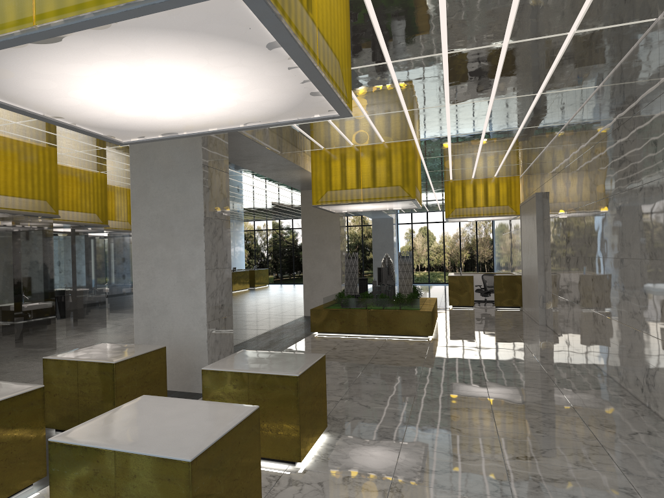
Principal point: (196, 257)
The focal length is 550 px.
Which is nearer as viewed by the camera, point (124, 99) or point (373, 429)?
point (124, 99)

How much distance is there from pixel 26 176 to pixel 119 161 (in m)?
4.30

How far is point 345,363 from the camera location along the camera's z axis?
43.1 ft

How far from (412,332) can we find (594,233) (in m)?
5.79

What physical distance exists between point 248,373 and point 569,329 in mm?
12557

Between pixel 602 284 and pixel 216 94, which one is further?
pixel 602 284

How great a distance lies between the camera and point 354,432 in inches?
316

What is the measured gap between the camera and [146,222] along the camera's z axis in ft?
36.2

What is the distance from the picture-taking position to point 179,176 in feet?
35.2

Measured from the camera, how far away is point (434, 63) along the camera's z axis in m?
9.72

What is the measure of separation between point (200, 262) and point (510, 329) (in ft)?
42.2

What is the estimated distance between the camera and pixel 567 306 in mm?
15282

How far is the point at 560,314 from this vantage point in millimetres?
16274

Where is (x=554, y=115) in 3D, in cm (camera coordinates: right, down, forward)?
(884, -351, 1370)

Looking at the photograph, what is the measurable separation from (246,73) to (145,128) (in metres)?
2.14

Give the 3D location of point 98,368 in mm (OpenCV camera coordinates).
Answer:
(-1407, 1580, 7861)

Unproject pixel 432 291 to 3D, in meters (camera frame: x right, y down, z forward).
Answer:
(15.55, 2.26, 36.68)

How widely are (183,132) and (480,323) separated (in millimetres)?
16899

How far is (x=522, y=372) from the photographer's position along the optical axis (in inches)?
461

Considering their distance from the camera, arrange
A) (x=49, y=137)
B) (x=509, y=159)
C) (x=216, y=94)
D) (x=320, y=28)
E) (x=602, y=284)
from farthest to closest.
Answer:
(x=509, y=159) > (x=49, y=137) > (x=602, y=284) > (x=216, y=94) > (x=320, y=28)

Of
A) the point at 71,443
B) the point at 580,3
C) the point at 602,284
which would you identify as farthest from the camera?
the point at 602,284

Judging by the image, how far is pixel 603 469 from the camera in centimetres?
649

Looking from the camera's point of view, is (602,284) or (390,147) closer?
(602,284)
